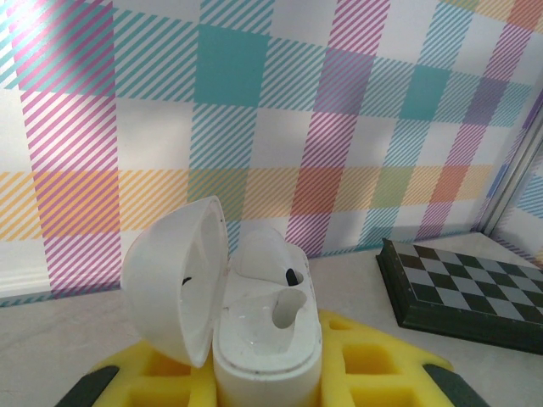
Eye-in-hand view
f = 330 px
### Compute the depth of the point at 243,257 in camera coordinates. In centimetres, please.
It's about 7.9 centimetres away.

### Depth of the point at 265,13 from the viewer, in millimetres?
It's roughly 396 millimetres from the lens.

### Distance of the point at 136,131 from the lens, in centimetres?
It's about 39.5 centimetres away.

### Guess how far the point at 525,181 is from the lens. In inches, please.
About 31.0 inches from the camera.

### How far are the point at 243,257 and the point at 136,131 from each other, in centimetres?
Roughly 36.3 centimetres.

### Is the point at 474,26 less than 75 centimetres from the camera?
yes

